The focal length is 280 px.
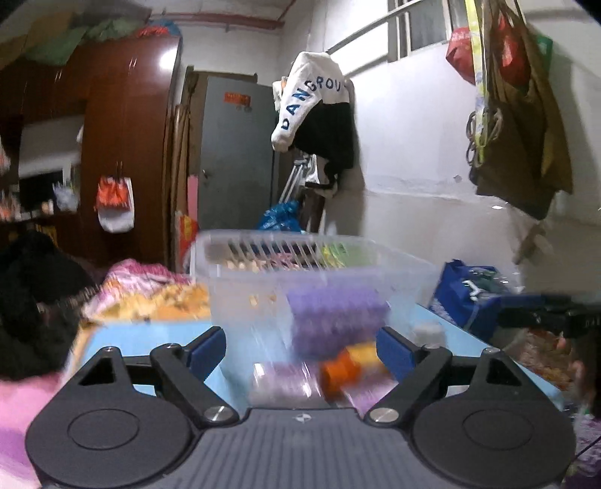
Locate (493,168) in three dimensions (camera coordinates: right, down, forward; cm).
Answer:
(45.9, -23.8, 52.2)

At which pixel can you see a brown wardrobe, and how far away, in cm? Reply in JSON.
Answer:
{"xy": [124, 131], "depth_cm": 180.6}

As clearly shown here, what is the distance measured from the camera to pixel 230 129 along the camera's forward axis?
2.448 metres

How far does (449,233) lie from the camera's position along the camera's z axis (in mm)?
930

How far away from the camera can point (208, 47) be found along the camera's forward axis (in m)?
2.221

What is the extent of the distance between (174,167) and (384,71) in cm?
202.1

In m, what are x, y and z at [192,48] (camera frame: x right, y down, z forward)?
(-1.168, -2.365, 2.157)

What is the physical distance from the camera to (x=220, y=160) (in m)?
2.510

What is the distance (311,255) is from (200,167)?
7.929ft

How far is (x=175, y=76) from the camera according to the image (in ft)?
6.540

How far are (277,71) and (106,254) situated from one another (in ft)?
8.282

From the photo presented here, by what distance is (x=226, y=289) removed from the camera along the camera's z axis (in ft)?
0.810

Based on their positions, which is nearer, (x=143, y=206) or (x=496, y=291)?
(x=496, y=291)

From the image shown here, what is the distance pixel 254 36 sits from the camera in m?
2.338

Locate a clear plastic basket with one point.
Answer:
[301,271]

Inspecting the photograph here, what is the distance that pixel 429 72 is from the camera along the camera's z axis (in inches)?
34.74

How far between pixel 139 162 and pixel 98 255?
2.907 feet

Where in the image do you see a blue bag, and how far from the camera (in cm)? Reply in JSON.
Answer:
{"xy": [470, 293], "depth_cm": 70.9}

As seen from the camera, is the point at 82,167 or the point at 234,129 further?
the point at 234,129

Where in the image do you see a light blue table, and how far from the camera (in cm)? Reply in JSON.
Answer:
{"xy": [124, 339], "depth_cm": 31.5}

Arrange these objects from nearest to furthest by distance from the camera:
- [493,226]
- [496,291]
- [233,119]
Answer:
[496,291]
[493,226]
[233,119]
